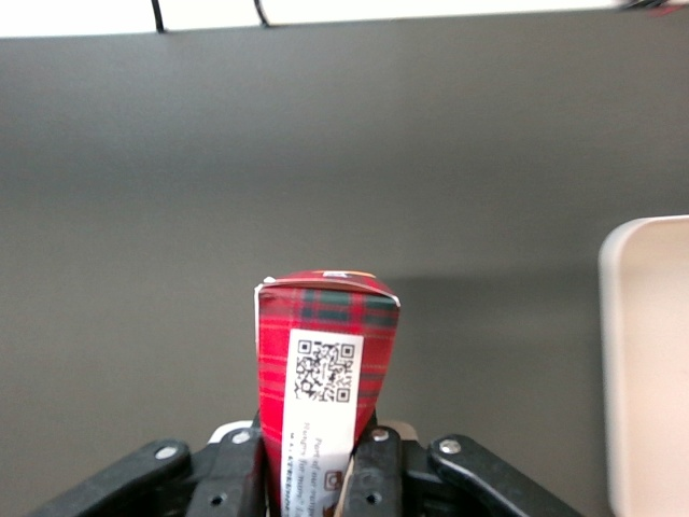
How far away does the box at <323, 376> sit from the point where this was shot? Answer in a sentence. It's about 11.0 cm away.
How far back from the lens is the point at <437, 444>? Tell me briefly. About 10.9 cm.
I want to know how far the point at <602, 239> is from the camera. Tell me briefly. 33.5 cm, roughly.
Report the depth value at the point at <324, 349>. Answer in a sentence. It's 11.0 cm away.
How do the point at <127, 120> and the point at <465, 455> compare, which is closer to the camera? Tell me briefly. Looks like the point at <465, 455>.
Distance from the point at <231, 303> to the box at <323, 376>? Tell me briefly. Roughly 25.5 cm.
